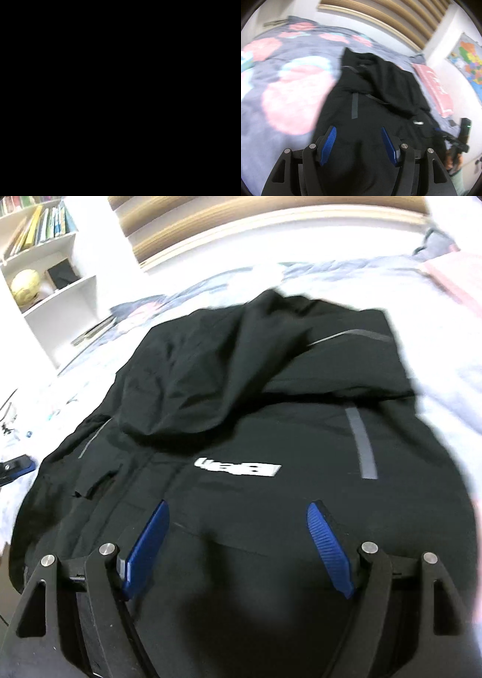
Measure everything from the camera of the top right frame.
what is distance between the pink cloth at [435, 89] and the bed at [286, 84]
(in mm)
1031mm
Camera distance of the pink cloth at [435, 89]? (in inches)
26.0in
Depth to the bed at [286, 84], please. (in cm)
18.1cm
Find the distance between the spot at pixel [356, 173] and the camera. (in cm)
13.0cm
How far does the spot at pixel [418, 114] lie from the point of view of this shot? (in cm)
33.3cm
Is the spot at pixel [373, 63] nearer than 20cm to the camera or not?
no
